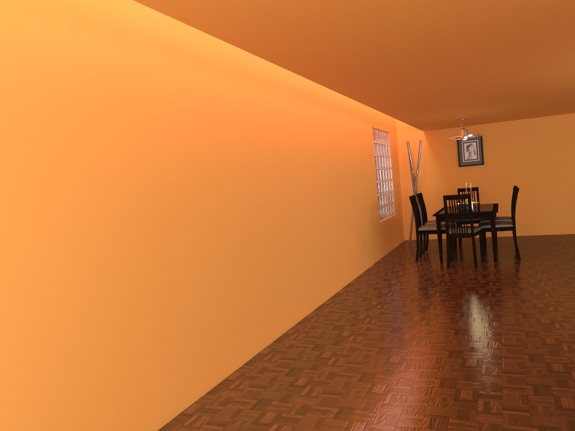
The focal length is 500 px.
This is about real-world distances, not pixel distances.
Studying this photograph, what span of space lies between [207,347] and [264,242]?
0.92 m

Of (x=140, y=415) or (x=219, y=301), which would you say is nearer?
(x=140, y=415)

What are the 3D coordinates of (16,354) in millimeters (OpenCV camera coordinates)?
(-897, 459, 1645)

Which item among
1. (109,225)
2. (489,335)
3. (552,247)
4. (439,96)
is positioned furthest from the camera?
(552,247)

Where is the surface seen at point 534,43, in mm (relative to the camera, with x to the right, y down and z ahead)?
(1355, -945, 2735)

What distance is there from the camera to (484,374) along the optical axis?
257 cm

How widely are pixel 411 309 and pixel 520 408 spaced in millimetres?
1755

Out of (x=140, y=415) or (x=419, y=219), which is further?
(x=419, y=219)

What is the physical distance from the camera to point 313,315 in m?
4.00

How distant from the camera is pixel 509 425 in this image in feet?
6.69

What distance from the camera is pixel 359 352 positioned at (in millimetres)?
3052

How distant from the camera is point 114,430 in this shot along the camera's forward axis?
6.64 ft

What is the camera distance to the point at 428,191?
7898 mm

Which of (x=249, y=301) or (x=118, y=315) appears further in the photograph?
(x=249, y=301)

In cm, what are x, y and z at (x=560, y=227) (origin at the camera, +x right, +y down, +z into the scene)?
(395, 17, 721)

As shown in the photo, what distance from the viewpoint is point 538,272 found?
484cm

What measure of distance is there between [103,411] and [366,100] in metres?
3.15

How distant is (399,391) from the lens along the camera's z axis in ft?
8.03

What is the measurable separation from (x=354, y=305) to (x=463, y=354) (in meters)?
1.43

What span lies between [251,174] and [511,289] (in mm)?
2546

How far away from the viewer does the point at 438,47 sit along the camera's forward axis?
2634mm

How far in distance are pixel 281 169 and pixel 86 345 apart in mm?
2120

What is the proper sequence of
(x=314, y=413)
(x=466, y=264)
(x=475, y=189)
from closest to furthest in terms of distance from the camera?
(x=314, y=413) < (x=466, y=264) < (x=475, y=189)
